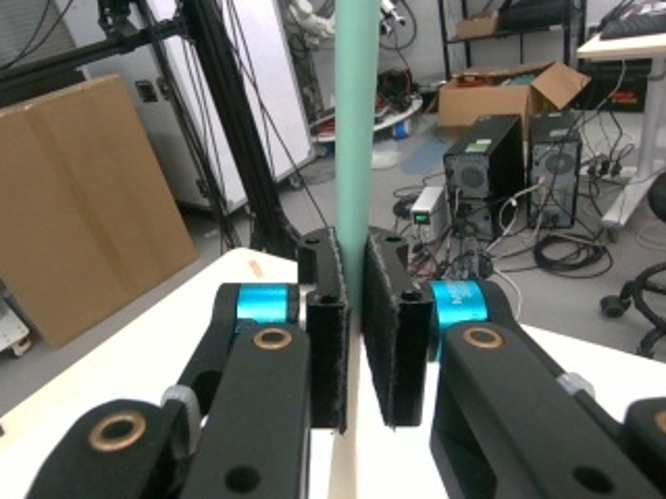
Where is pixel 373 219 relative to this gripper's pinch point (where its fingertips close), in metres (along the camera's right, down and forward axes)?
(0.188, -0.150, 2.055)

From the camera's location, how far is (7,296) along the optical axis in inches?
77.69

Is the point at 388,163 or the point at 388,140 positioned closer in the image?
the point at 388,163

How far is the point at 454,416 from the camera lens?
0.073 metres

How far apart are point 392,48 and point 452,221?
215.6 centimetres

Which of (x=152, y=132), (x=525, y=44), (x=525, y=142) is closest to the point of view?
(x=525, y=142)

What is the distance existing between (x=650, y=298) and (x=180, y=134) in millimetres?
1979

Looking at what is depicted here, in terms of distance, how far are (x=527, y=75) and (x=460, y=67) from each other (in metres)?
0.810

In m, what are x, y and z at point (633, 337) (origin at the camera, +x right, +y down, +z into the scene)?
(0.815, 0.241, 1.281)

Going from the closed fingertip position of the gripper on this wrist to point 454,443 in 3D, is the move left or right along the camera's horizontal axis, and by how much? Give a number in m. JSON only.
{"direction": "right", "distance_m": 0.018}

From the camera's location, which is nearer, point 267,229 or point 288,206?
point 267,229

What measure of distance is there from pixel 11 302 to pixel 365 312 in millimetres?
2391

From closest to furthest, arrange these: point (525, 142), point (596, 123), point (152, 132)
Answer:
point (525, 142) < point (152, 132) < point (596, 123)

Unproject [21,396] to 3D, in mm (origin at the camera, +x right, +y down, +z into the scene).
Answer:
(-1121, 530, 1546)

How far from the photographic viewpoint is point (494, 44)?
303.0cm

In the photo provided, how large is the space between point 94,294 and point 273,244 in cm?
85.2

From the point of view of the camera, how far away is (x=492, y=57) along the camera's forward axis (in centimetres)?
308.5

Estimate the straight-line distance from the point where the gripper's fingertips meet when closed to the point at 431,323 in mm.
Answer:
35

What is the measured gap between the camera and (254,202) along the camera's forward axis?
155.5 centimetres

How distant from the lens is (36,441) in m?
0.489

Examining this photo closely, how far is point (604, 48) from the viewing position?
131.1cm

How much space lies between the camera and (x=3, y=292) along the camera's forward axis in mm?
1988

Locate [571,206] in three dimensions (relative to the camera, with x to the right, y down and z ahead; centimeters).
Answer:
(86.6, -15.6, 170.5)

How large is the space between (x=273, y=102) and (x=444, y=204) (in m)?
1.069

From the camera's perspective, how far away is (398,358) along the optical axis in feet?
0.268

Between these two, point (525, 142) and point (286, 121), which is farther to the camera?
point (286, 121)

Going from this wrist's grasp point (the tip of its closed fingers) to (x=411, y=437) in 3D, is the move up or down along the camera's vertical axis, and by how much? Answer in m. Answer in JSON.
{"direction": "down", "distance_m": 0.160}
